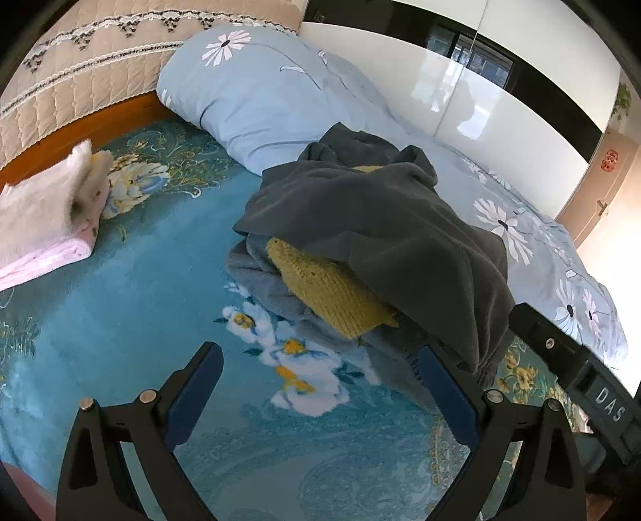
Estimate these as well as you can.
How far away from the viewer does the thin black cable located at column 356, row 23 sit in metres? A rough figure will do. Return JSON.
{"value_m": null}
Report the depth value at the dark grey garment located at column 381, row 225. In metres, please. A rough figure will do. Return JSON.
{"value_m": 0.21}
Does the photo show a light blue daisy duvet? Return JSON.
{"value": true}
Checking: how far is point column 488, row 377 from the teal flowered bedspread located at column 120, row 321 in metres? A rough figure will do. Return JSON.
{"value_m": 0.45}
